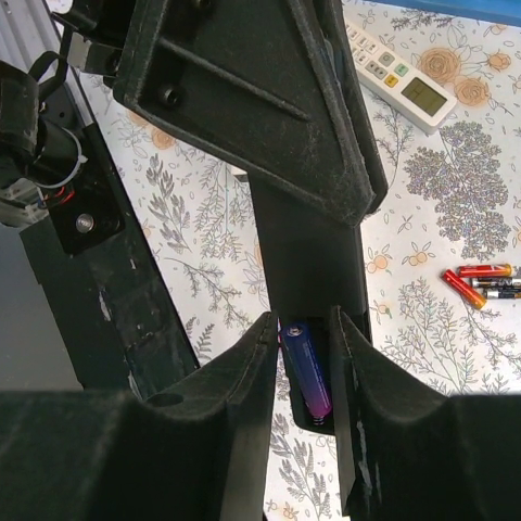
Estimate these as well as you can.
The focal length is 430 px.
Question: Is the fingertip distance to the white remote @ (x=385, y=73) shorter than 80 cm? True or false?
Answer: true

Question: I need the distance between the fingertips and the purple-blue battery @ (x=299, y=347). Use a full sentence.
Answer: The distance separating the purple-blue battery @ (x=299, y=347) from the fingertips is 1.6 cm.

